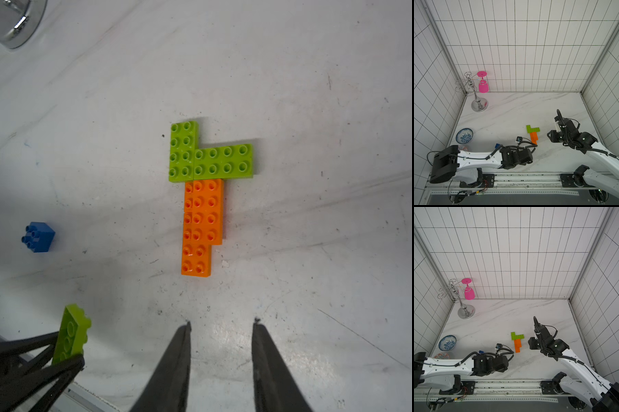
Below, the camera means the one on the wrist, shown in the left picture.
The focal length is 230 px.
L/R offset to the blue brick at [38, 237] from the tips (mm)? Best guess: 269 mm left.
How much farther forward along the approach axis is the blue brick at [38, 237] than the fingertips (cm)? 21.4 cm.
